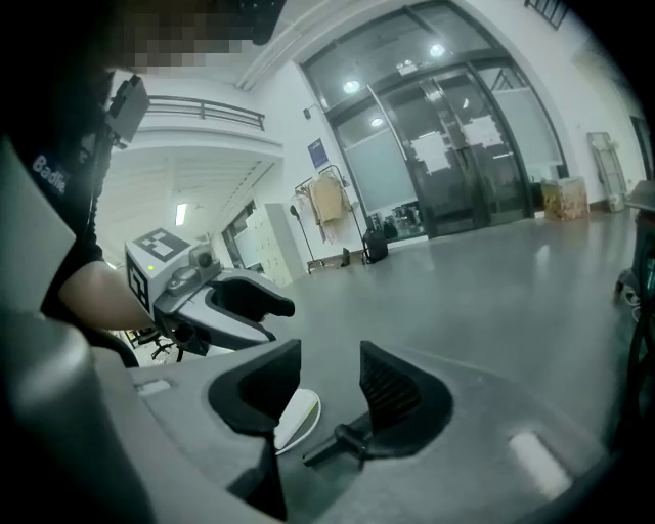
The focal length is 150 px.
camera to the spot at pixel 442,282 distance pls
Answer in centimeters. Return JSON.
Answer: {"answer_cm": 92}
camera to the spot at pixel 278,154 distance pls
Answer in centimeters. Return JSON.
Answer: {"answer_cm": 245}
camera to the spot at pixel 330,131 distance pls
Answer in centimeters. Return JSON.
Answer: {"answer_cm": 209}
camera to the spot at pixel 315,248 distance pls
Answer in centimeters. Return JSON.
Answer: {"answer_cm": 286}
